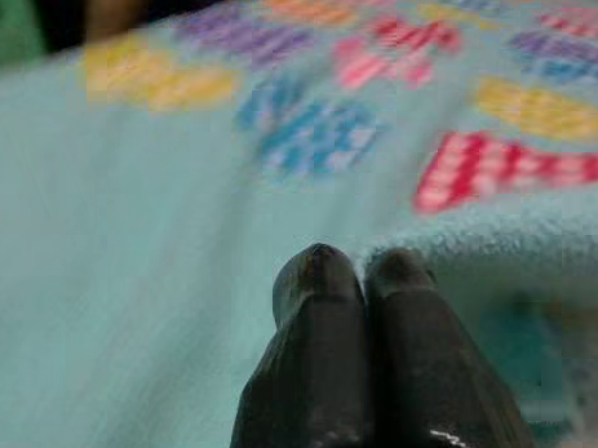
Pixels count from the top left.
- which nearer pixel (76, 404) or pixel (75, 83): Pixel (76, 404)
- proximity winner pixel (373, 167) vs pixel (198, 301): Pixel (198, 301)
- estimated 3D distance, pixel (373, 167) to pixel (75, 83): 0.243 meters
- depth at pixel (428, 76): 0.531 meters
